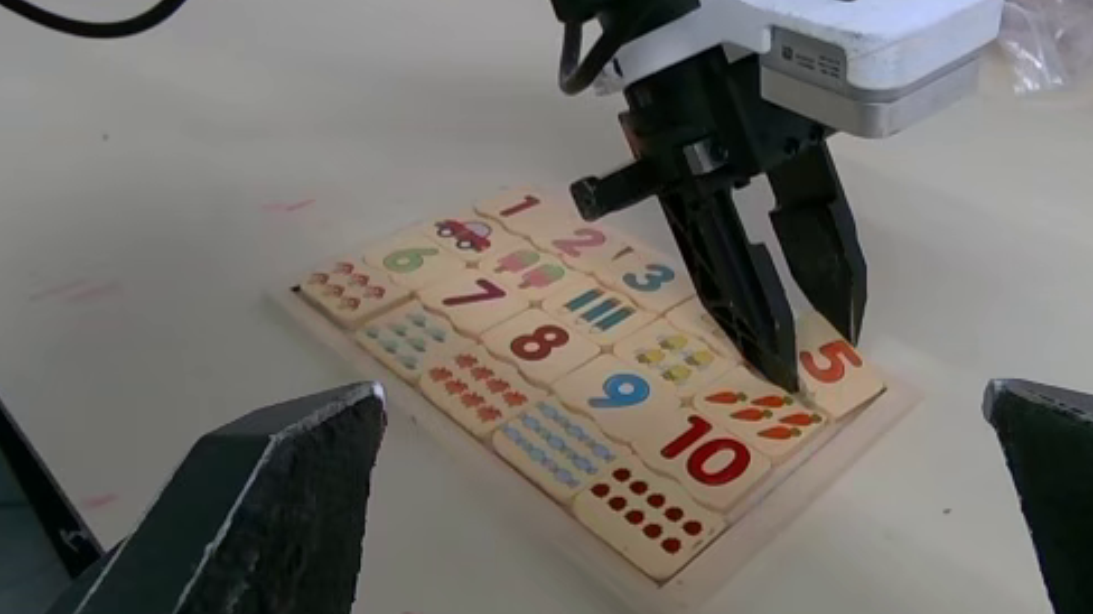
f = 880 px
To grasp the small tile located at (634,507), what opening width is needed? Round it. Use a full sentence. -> To grasp the small tile located at (634,507), the gripper must open about 4 cm.
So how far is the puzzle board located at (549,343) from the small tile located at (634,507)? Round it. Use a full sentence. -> Measured point to point, the puzzle board located at (549,343) and the small tile located at (634,507) are 8 cm apart.
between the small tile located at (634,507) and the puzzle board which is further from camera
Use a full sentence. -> Between the small tile located at (634,507) and the puzzle board, the more distant from the lens is the puzzle board.
